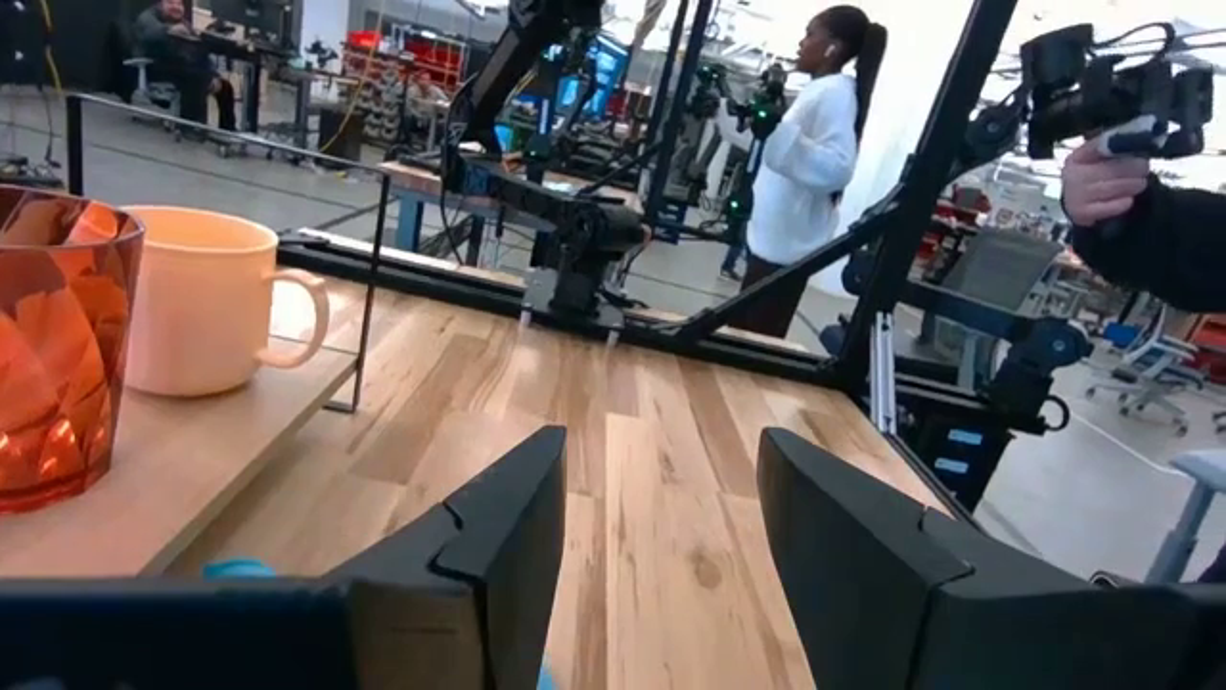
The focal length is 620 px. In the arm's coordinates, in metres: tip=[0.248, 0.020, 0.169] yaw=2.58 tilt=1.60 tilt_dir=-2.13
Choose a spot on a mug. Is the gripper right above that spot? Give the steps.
Mug: at (202, 298)
Going straight down, the gripper lands: below the picture
Error right in the picture ≈ -0.214 m
Error up in the picture ≈ 0.212 m
Picture right, in the arm's axes = (cos(yaw), sin(yaw)) = (cos(2.58), sin(2.58)) = (-0.846, 0.533)
Picture up, in the arm's axes = (-sin(yaw), cos(yaw)) = (-0.533, -0.846)
Move = error right × picture right + error up × picture up = -0.214 × (-0.846, 0.533) + 0.212 × (-0.533, -0.846) = (0.068, -0.293) m
Target = tip + move = (0.248, 0.020) + (0.068, -0.293) = (0.316, -0.273) m
Length of the move = √(0.068² + (-0.293)²) = 0.301 m
Lined up (within 0.02 m)? 0.301 ≥ 0.02, so no
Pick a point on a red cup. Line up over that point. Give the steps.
Red cup: at (48, 355)
Going straight down, the gripper lands: below the picture
Error right in the picture ≈ -0.210 m
Error up in the picture ≈ 0.117 m
Picture right, in the arm's axes = (cos(yaw), sin(yaw)) = (cos(2.58), sin(2.58)) = (-0.846, 0.533)
Picture up, in the arm's axes = (-sin(yaw), cos(yaw)) = (-0.533, -0.846)
Move = error right × picture right + error up × picture up = -0.210 × (-0.846, 0.533) + 0.117 × (-0.533, -0.846) = (0.115, -0.211) m
Target = tip + move = (0.248, 0.020) + (0.115, -0.211) = (0.363, -0.191) m
Length of the move = √(0.115² + (-0.211)²) = 0.240 m
Lined up to begin with (within 0.02 m)? 0.240 ≥ 0.02, so no
